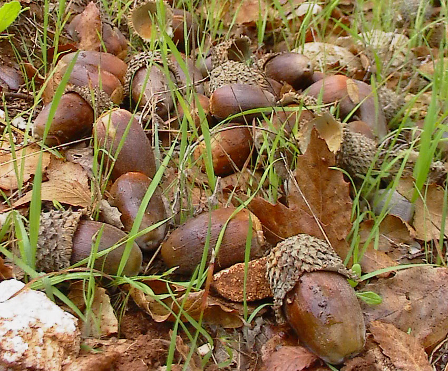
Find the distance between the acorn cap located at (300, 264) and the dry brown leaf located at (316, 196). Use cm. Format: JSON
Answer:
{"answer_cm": 3.7}
